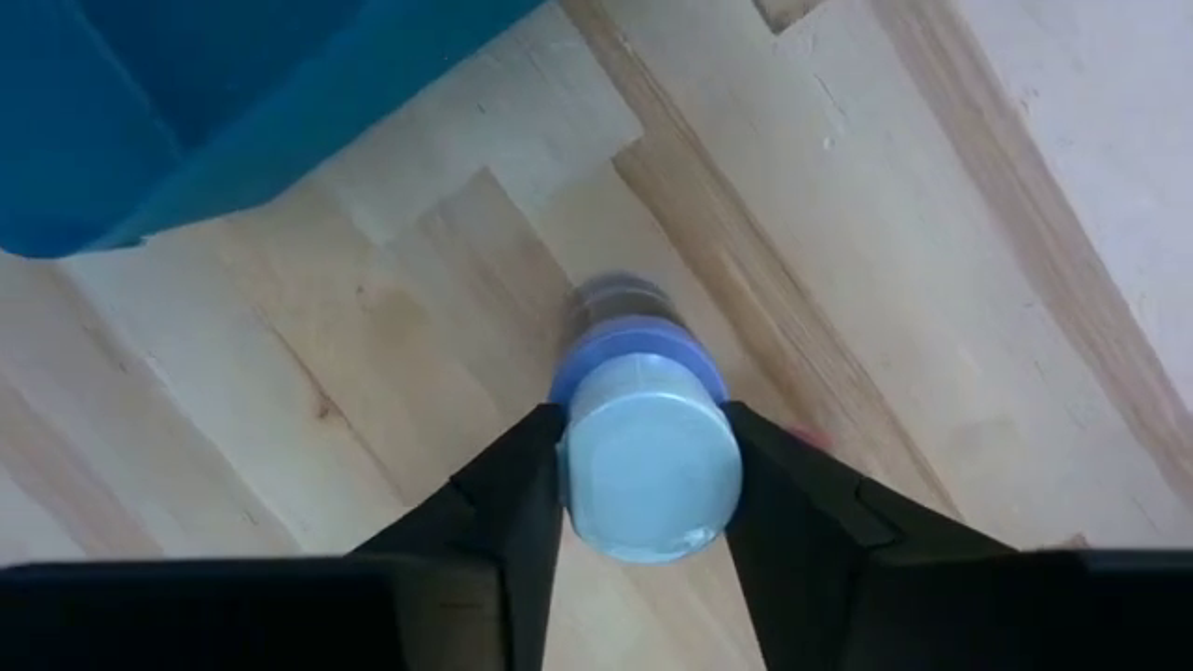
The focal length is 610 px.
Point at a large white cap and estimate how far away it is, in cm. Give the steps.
Location: (653, 457)
Endpoints: (563, 458), (739, 458)
Span in the image = 739 - 563 = 176 px
True span ≈ 2.6 cm
Distance = focal length · true span / span in the image = 610 · 2.6 / 176 = 9.0 cm
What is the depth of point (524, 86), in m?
0.18
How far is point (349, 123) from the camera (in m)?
0.16
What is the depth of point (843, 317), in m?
0.18
